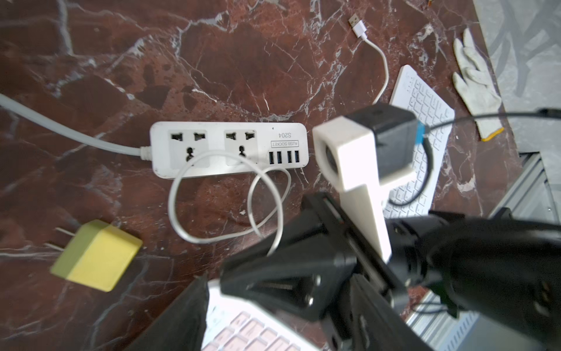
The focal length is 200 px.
Prompt: how much do we shift the wrist sideways to center the fingers on the yellow plug adapter located at 94,260
(in millimeters)
Response: left: 152 mm

Prompt: Should the end effector go left or right so it's aligned with the white keyboard located at 413,96?
Response: right

Prompt: Break down the path from the hand to the white power strip located at 273,144 into its three gripper-frame parts. (in millimeters)
Response: left: 6 mm, then up: 18 mm, then forward: 144 mm

